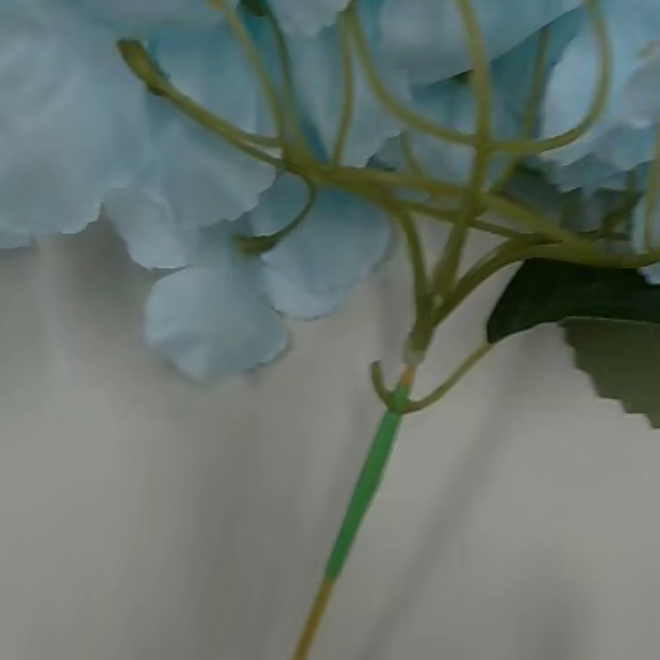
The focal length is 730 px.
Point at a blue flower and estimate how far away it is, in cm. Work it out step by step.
Pixel: (223, 298)
Edge pixels: (149, 296), (388, 230)
Span in the image = √((388 − 149)² + (296 − 230)²) = 248 px
True span ≈ 5.7 cm
Distance = focal length × true span ÷ span in the image = 730 × 5.7 ÷ 248 = 16.8 cm
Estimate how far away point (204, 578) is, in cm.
19.2
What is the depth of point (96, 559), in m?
0.197
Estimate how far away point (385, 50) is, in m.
0.115
